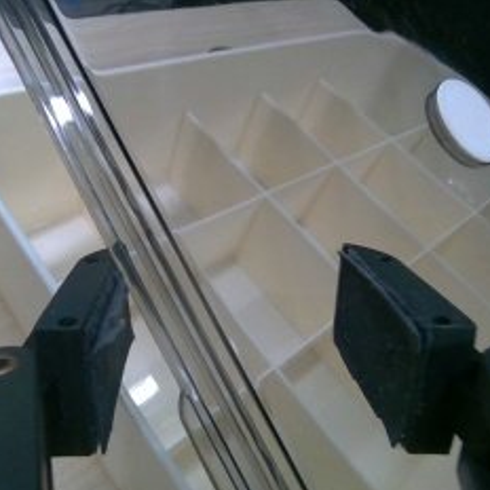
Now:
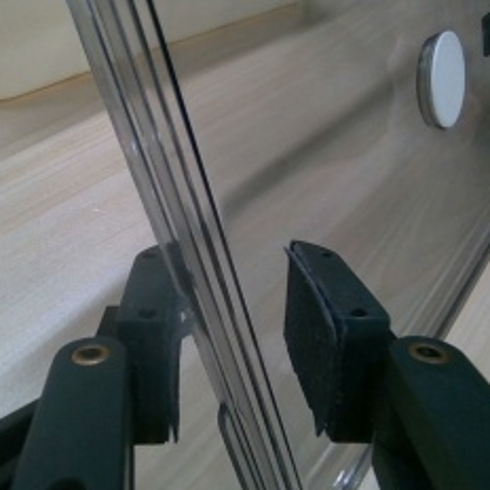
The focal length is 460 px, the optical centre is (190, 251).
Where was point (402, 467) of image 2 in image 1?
on the gripper
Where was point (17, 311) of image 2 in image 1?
out of view
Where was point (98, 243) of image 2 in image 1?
out of view
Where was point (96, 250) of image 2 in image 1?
out of view
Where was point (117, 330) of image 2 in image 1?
on the gripper
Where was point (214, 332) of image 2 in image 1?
moved
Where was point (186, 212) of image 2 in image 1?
moved
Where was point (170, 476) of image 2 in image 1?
out of view
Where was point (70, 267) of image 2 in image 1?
out of view
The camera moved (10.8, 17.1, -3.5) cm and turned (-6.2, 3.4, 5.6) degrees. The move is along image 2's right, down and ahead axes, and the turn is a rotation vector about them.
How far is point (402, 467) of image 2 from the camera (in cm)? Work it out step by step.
In image 1: it moves with the camera, so can't triangulate
Estimated depth ~ 6.8 cm
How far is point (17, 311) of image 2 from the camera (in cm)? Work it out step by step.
In image 1: out of view, so can't triangulate
Estimated depth ~ 16.1 cm
